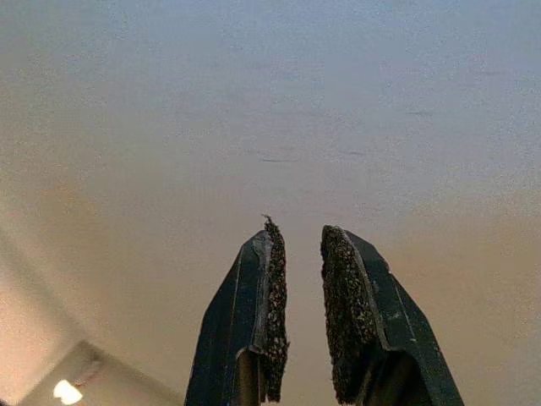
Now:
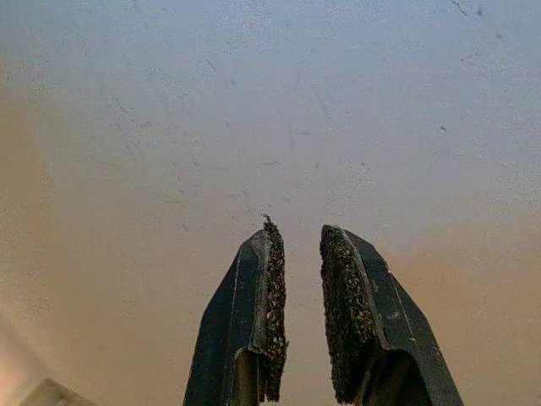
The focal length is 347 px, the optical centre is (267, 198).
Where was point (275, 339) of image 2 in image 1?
on the gripper
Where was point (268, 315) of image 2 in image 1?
on the gripper
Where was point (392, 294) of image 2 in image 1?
on the gripper
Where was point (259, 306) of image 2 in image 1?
on the gripper
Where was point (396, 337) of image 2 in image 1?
on the gripper
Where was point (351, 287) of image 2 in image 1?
on the gripper
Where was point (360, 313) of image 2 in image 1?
on the gripper
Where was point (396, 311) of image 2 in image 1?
on the gripper
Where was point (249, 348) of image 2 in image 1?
on the gripper
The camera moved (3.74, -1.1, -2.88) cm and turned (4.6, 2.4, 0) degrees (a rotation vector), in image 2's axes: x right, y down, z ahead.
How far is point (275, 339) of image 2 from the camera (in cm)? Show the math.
Same point in image 1: it moves with the camera, so can't triangulate
Depth by eye ≈ 7.2 cm
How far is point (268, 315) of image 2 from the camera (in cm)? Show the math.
Same point in image 1: it moves with the camera, so can't triangulate
Depth by eye ≈ 7.4 cm
